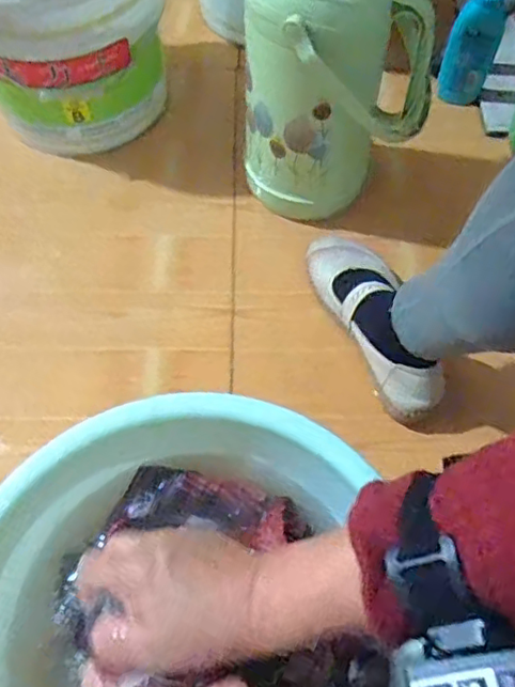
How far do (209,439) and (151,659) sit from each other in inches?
9.70

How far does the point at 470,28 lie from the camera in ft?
2.617

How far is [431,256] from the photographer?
0.778m

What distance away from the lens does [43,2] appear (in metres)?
0.640

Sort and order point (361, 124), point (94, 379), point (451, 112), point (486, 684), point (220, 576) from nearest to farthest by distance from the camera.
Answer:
point (486, 684) → point (220, 576) → point (361, 124) → point (94, 379) → point (451, 112)

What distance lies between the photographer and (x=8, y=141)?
865 mm

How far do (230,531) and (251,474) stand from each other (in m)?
0.053

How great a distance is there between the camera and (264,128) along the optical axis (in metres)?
0.696

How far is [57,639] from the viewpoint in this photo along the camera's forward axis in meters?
0.556

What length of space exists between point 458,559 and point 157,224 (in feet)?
1.955

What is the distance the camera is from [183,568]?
1.193 feet

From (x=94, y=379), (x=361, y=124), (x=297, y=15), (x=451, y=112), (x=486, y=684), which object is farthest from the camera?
(x=451, y=112)

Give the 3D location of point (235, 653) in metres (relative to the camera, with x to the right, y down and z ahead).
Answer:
(-0.011, 0.163, 0.352)

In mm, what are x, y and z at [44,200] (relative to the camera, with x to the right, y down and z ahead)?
(-270, -182, 822)

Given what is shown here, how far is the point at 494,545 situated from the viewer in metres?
0.289

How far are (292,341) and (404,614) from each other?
0.438 metres

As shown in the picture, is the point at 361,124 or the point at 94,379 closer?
the point at 361,124

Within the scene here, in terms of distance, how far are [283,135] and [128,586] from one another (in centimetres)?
49.2

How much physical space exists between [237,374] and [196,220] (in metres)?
0.213

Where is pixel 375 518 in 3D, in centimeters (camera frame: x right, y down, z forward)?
(6.0, 8.8, 33.0)

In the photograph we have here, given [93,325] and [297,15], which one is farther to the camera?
[93,325]

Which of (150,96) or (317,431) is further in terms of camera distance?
(150,96)

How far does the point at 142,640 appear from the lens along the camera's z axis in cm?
35.3
